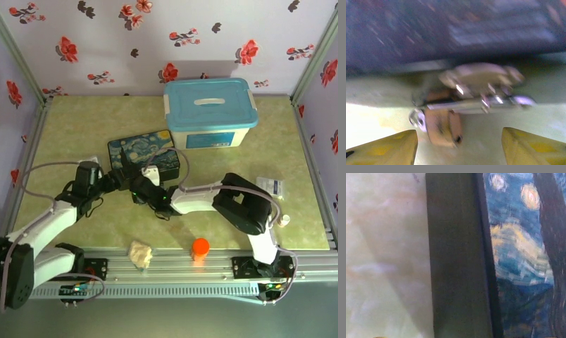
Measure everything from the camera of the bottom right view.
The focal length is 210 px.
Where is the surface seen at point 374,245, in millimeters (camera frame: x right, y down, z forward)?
(-61, -7, 160)

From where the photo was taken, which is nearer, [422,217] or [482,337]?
[482,337]

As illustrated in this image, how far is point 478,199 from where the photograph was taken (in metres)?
0.103

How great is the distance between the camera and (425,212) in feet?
0.608

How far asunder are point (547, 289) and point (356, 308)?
4.74 inches

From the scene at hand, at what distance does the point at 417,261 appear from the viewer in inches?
6.67

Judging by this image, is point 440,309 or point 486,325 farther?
point 440,309

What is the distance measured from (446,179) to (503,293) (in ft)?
0.284

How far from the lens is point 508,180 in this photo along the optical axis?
0.369 feet

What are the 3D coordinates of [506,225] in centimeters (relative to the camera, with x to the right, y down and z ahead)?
(2.5, -1.5, 10.3)

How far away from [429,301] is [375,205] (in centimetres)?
8.6

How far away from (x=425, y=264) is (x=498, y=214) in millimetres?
86

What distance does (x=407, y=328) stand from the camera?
5.98 inches

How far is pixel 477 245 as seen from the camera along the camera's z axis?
0.100 meters

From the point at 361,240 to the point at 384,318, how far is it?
59 mm

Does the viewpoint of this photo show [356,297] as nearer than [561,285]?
No

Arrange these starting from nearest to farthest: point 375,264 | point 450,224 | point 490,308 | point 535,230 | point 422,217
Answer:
point 490,308
point 535,230
point 450,224
point 375,264
point 422,217

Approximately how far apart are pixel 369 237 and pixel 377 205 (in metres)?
0.027

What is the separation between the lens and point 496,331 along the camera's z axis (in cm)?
8.6

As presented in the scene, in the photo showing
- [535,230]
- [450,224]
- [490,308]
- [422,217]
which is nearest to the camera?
[490,308]

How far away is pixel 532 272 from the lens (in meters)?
0.101

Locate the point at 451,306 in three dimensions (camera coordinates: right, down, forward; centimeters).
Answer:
(-0.3, 3.1, 12.7)

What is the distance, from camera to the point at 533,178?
0.121 m
